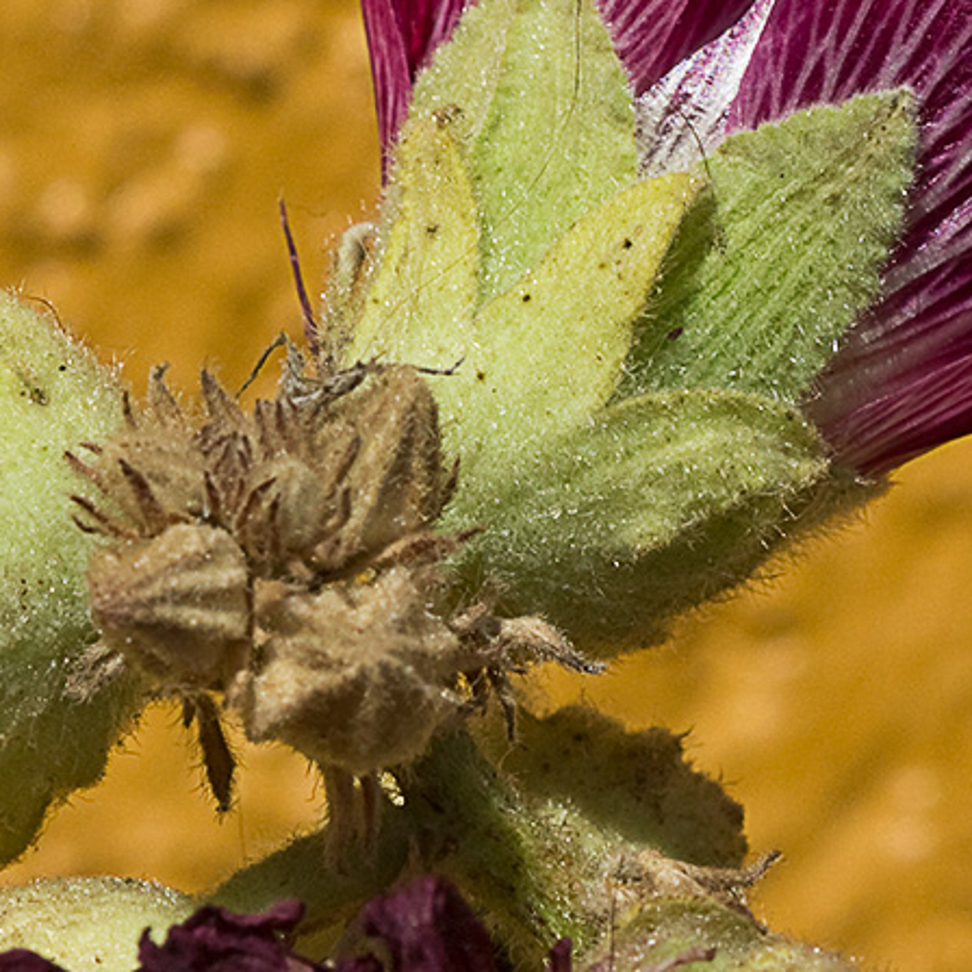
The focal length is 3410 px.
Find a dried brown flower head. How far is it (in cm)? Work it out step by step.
Pixel: (296, 571)
Endpoints: (131, 415), (452, 719)
Apparent size = sqrt((452 - 131)**2 + (719 - 415)**2) = 442 px
True size ~ 1.5 cm
Depth = focal length * true size / apparent size = 3410 * 1.5 / 442 = 11.6 cm
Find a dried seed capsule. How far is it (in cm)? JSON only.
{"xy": [352, 671], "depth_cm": 11.3}
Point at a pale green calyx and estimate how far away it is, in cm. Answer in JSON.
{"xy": [617, 315], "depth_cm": 12.6}
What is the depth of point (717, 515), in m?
0.126
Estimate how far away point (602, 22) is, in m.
0.138
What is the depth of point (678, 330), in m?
0.130
